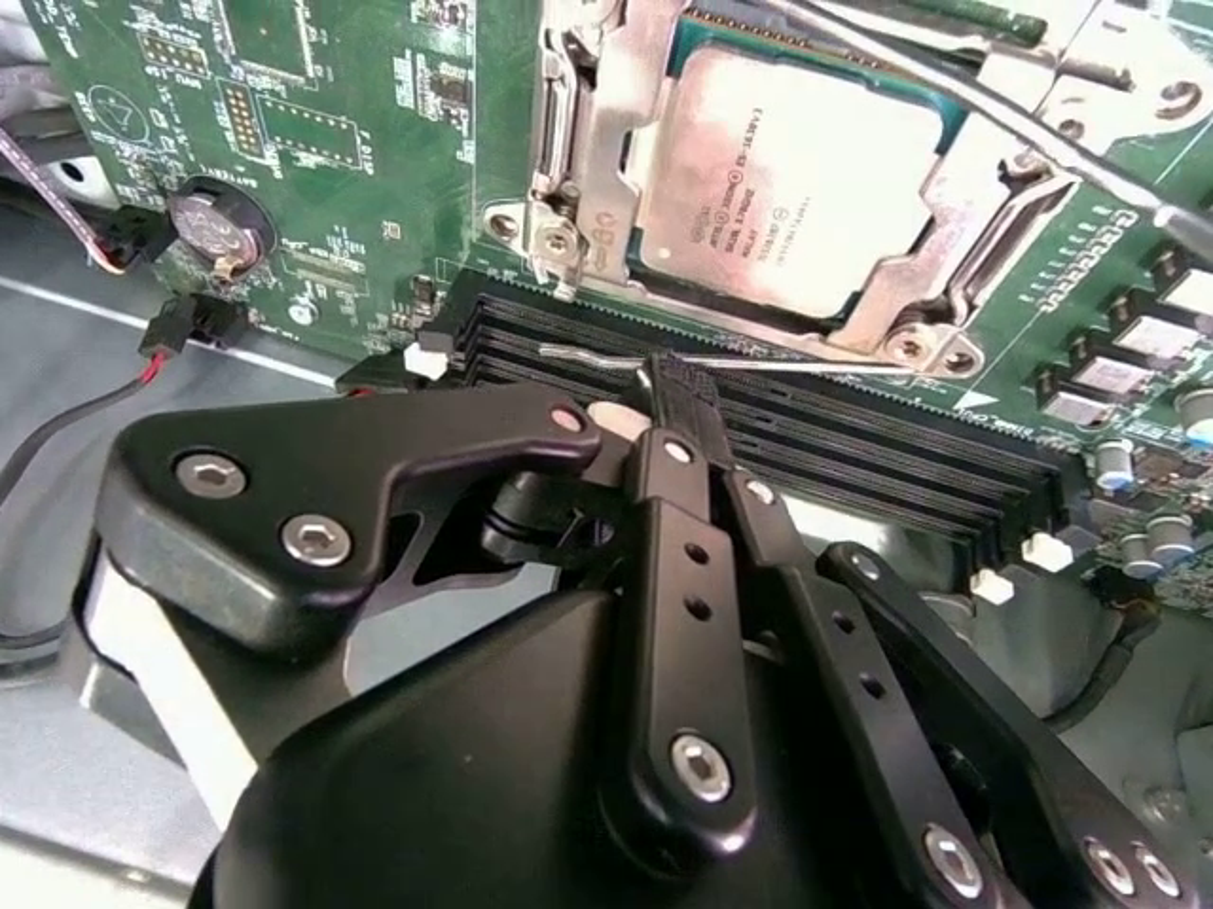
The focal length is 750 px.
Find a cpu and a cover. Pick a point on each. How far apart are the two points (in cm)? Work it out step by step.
Cpu: pixel (787, 180), depth ~ 11.7 cm
Cover: pixel (603, 180), depth ~ 12.7 cm
Gap in the image plane ~ 2.9 cm
Depth gap = 12.7 - 11.7 = 1.0 cm
Distance = sqrt(gap in the image plane**2 + depth gap**2) = sqrt(2.9**2 + 1.0**2) = 3.1 cm
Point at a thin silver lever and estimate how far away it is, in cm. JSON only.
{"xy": [796, 366], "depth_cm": 15.6}
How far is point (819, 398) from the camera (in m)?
0.163
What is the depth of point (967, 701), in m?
0.097
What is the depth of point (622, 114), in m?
0.117
